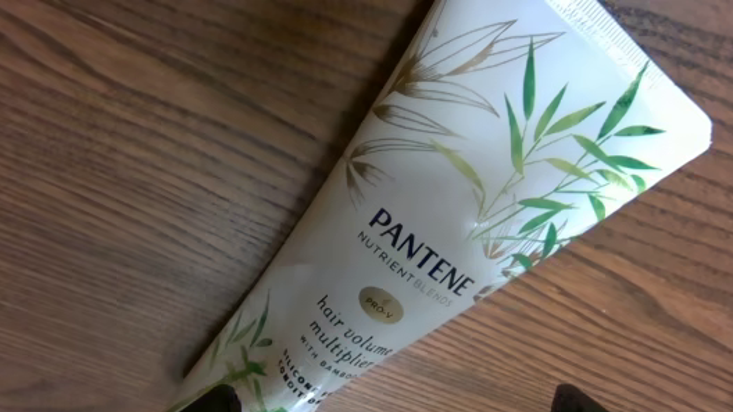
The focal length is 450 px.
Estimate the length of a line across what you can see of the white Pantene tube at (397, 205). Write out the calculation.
Physical size ≈ 16.2 cm
Edge pixels: (207, 349), (625, 35)
Apparent size = sqrt((625 - 207)^2 + (349 - 35)^2) = 523 px
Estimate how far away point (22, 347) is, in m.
0.190
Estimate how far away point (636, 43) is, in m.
0.115
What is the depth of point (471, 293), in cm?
11.9
